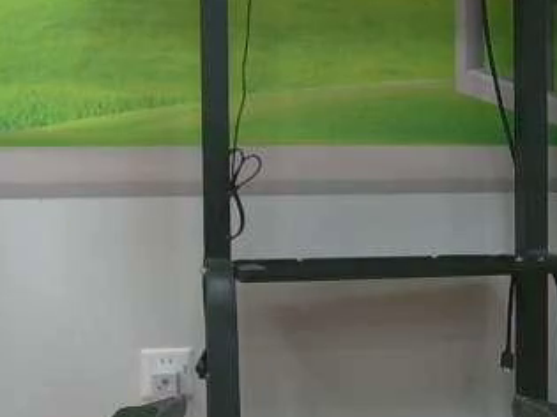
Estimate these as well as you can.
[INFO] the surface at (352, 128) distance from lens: 1.21 metres
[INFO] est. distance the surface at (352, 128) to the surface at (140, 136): 0.36 metres
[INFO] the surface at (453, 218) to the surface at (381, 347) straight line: 0.26 metres
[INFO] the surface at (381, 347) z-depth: 1.21 metres
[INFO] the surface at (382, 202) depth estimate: 1.21 metres
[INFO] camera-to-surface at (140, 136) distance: 1.18 metres
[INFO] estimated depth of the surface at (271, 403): 1.19 metres
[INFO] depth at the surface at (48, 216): 1.16 metres
